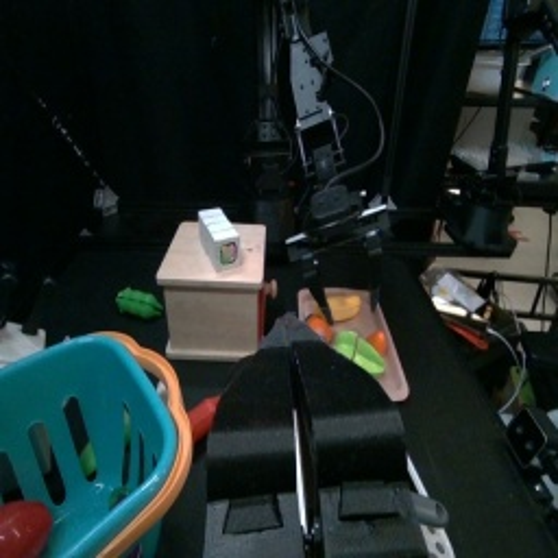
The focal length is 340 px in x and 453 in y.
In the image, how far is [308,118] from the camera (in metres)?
0.503

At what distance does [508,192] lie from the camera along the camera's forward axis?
759 millimetres

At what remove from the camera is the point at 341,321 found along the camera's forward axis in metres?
0.636

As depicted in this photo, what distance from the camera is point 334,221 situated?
46.3 cm
